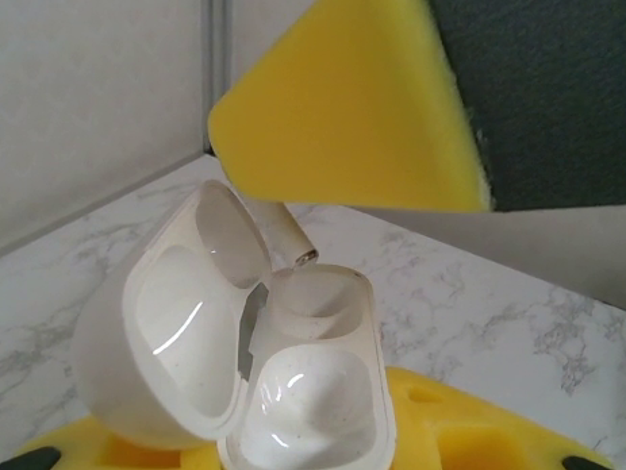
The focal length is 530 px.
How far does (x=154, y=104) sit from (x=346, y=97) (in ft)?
2.549

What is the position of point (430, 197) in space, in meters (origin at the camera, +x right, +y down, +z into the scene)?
(0.015, -0.005, 0.066)

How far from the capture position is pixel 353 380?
0.246 feet

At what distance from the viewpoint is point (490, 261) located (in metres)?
0.699

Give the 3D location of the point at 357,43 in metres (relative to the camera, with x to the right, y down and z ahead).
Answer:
(0.005, -0.022, 0.062)

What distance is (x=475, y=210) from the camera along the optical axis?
65 mm

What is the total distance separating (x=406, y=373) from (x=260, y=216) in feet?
0.118

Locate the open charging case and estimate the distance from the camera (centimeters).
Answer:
[306, 404], 7.2 centimeters

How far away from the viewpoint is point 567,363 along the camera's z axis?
55.2cm

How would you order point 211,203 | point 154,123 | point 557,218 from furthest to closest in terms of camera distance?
point 154,123 → point 557,218 → point 211,203

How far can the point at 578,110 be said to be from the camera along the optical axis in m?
0.061

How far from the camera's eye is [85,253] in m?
0.622

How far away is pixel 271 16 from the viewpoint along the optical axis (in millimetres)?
785

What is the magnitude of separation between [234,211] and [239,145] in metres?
0.021

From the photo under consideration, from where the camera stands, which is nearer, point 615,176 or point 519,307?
point 615,176

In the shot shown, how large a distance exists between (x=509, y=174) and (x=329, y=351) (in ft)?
0.117

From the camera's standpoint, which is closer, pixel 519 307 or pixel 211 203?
pixel 211 203

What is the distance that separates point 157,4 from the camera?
0.717 m
